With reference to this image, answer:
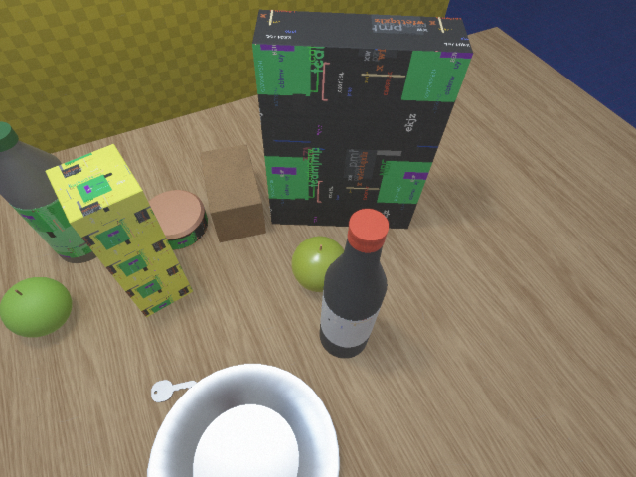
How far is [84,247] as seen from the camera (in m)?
0.525

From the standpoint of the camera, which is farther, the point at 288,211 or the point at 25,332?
the point at 288,211

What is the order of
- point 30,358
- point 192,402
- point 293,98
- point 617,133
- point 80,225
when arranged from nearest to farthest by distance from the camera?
point 80,225 < point 293,98 < point 192,402 < point 30,358 < point 617,133

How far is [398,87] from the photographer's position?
1.298ft

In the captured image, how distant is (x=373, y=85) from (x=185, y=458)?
41.8cm

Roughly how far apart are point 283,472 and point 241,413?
0.073 m

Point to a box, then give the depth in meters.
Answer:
(353, 110), 0.419 meters

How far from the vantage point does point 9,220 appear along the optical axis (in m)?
0.579

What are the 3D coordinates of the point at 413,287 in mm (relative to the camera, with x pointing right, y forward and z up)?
(127, 539, -65)

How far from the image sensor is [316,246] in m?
0.492

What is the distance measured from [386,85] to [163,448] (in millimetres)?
425

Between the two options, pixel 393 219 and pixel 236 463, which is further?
pixel 393 219

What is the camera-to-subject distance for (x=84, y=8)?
67.8 centimetres

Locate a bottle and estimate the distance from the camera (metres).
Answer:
[38,196], 0.436 metres

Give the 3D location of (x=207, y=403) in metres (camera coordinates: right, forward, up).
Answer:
(-0.120, 0.440, -0.179)

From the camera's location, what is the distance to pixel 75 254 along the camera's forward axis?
1.727 feet

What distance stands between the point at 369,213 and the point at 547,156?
0.522 metres

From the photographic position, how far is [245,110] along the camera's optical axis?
72.7 centimetres

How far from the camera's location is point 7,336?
48.5 cm

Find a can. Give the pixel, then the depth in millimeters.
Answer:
[180, 217], 548 millimeters
